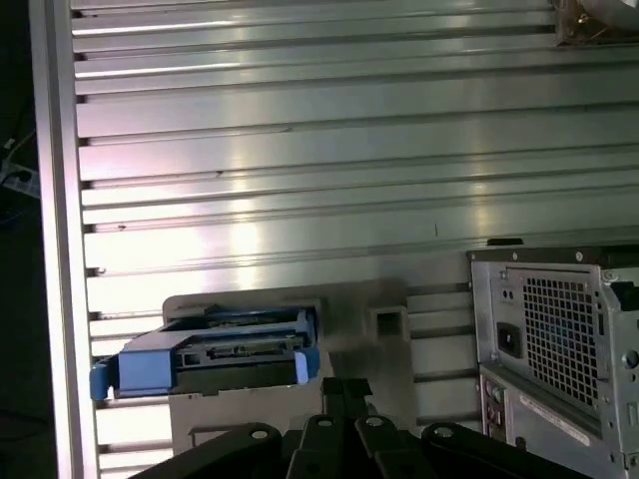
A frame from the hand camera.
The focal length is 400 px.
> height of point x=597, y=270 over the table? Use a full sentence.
Point x=597, y=270 is 6.6 inches above the table.
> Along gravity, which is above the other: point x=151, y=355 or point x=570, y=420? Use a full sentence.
Of point x=151, y=355 and point x=570, y=420, point x=151, y=355 is higher.
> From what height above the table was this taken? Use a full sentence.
The lens's height over the table is 14.3 inches.
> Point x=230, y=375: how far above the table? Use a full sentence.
Relative to the table, the height of point x=230, y=375 is 6.2 inches.
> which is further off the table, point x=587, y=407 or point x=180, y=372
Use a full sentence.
The one that's higher is point x=180, y=372.
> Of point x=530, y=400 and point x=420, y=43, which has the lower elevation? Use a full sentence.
Of point x=530, y=400 and point x=420, y=43, point x=420, y=43 is lower.
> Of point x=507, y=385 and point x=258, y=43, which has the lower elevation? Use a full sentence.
The one that's lower is point x=258, y=43.
